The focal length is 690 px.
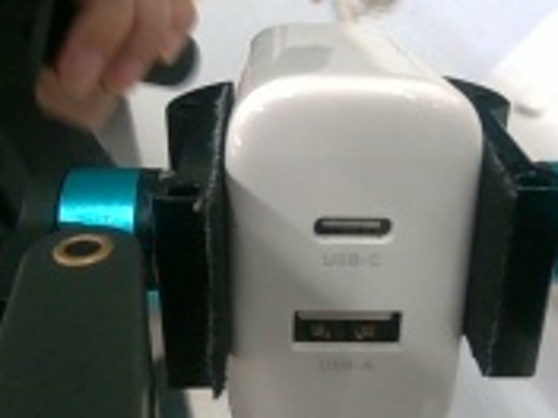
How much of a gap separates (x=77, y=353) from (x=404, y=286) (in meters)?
0.049

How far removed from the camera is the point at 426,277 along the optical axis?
0.311 feet

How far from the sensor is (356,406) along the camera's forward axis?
0.102 metres

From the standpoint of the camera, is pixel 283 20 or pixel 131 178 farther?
pixel 283 20

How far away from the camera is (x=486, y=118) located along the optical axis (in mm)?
104

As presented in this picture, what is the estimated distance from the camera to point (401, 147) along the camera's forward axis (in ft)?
0.290

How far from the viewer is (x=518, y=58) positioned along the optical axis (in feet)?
0.771

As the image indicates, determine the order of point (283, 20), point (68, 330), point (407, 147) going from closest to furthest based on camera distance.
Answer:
point (68, 330) → point (407, 147) → point (283, 20)

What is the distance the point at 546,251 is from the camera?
0.086 metres

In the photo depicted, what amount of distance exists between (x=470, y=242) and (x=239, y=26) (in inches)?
14.99

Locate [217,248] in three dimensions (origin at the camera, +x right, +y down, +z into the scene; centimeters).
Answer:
(-0.8, 0.5, 8.9)

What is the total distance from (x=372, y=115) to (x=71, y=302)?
0.141 feet

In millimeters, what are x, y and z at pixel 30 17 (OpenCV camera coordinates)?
(-67, -52, 183)

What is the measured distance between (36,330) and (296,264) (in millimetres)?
39

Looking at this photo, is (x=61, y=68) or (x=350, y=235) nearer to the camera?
(x=350, y=235)

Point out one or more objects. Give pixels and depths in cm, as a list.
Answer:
- white USB charger (350,239): 9.3 cm

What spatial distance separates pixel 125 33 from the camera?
20.7 centimetres

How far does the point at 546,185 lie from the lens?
84 mm
